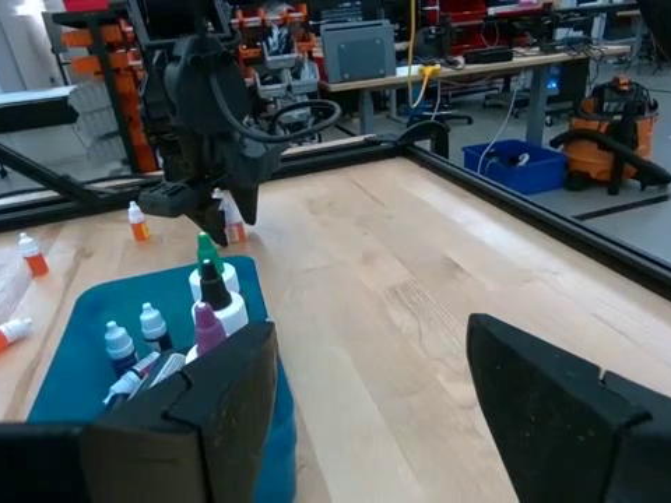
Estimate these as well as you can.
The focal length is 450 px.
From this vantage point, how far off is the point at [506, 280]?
Its depth is about 16 in.
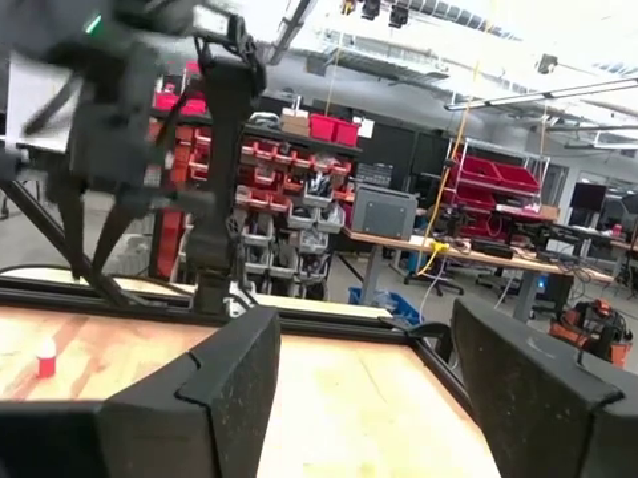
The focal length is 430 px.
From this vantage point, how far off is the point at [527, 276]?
Its depth is about 118 in.
